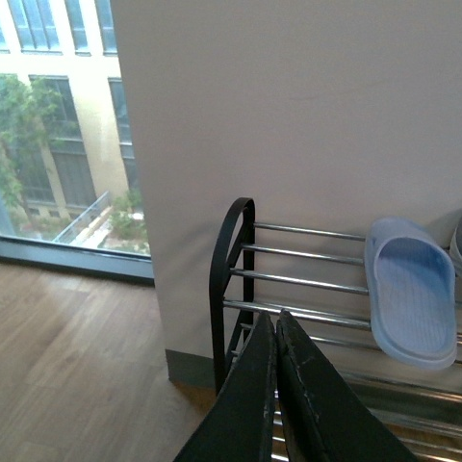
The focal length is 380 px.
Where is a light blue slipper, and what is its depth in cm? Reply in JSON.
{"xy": [409, 269], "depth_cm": 45.0}
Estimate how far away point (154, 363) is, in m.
0.967
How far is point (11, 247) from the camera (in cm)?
134.4
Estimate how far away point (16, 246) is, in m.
1.349
